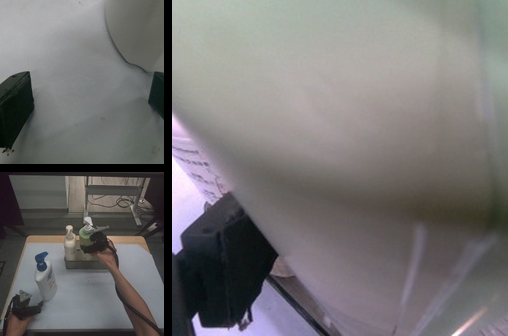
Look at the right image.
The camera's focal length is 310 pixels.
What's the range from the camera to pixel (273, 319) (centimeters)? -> 23.2 cm
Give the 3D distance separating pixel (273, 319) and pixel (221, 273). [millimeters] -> 188 mm
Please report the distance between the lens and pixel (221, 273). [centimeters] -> 6.8 cm
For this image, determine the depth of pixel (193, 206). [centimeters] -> 29.1 cm
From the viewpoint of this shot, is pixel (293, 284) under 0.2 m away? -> no
